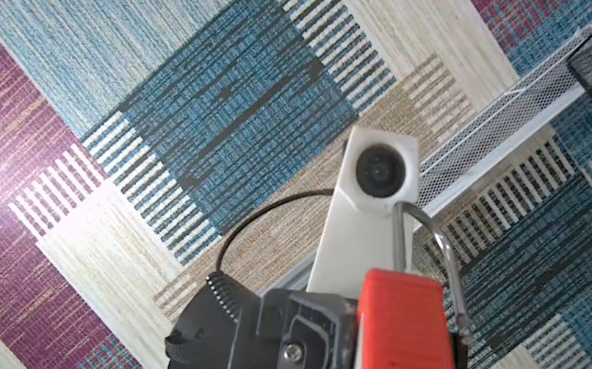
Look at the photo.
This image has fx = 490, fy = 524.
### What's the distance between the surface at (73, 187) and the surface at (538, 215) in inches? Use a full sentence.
The vector from the surface at (73, 187) to the surface at (538, 215) has a length of 26.2 in.

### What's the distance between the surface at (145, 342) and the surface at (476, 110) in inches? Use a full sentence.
The vector from the surface at (145, 342) to the surface at (476, 110) has a length of 22.7 in.

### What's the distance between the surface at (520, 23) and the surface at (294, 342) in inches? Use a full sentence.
The vector from the surface at (520, 23) to the surface at (294, 342) has a length of 25.6 in.

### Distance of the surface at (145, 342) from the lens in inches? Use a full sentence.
Seen from the camera, the surface at (145, 342) lies at a depth of 29.9 in.

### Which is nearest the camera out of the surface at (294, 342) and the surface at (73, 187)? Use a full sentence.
In this photo, of the surface at (294, 342) and the surface at (73, 187), the one closer to the camera is the surface at (294, 342).

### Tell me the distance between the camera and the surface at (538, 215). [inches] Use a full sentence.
Judging by eye, the surface at (538, 215) is 26.8 in from the camera.

